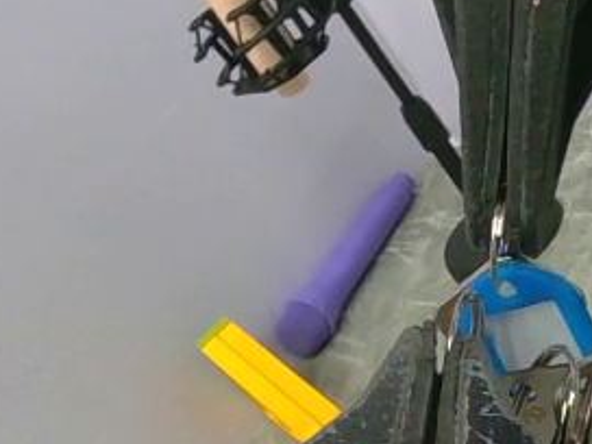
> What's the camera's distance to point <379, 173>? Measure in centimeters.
about 96.0 cm
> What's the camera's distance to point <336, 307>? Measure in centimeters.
about 85.2 cm
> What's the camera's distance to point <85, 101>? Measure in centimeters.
about 76.8 cm
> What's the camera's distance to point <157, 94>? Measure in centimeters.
about 81.0 cm
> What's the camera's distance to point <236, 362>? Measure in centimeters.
about 74.1 cm
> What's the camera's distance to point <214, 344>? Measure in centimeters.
about 75.5 cm
